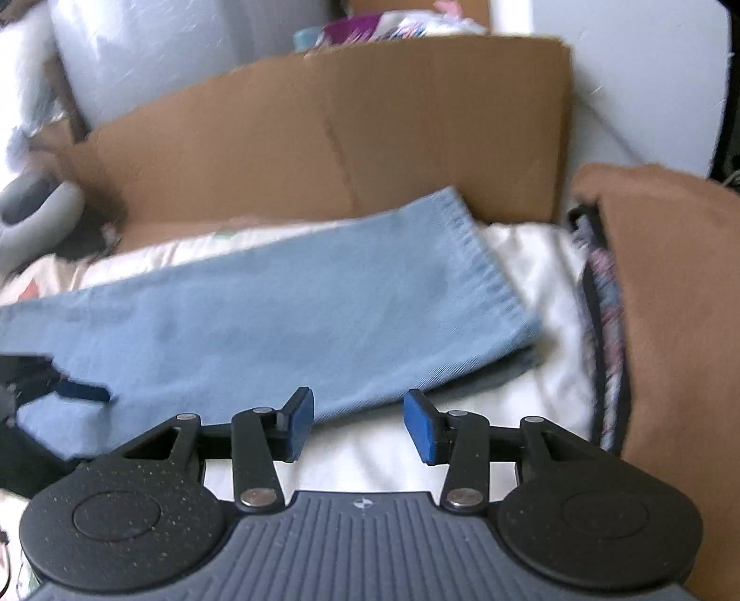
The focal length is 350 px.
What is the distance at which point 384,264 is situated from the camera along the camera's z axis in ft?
1.143

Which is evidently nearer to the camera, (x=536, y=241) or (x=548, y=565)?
(x=548, y=565)

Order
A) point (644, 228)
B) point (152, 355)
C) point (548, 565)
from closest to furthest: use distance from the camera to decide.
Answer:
point (548, 565)
point (644, 228)
point (152, 355)

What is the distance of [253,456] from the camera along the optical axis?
6.8cm

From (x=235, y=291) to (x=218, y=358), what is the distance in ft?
0.272

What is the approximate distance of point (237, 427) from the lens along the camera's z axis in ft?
0.267

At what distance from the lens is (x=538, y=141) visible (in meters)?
0.290

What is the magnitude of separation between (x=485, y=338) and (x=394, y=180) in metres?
0.207

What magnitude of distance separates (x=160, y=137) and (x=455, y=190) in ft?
1.435

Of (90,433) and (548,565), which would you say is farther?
(90,433)

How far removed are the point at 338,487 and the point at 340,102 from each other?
1.103ft

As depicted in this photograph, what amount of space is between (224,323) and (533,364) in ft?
0.940

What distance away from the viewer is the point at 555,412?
222 mm

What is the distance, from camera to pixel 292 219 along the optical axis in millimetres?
466

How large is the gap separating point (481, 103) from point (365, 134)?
4.75 inches

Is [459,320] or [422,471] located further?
[459,320]

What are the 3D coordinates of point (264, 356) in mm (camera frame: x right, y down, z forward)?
(-94, 49, 299)

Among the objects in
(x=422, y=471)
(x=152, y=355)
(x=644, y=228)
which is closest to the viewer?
(x=644, y=228)

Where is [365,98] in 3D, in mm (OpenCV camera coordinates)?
(-4, -195, 299)

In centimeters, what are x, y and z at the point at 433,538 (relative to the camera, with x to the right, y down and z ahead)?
(1.0, 3.7, 4.5)

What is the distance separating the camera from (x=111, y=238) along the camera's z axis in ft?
1.777

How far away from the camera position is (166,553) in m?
0.036

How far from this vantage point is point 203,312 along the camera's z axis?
342 millimetres
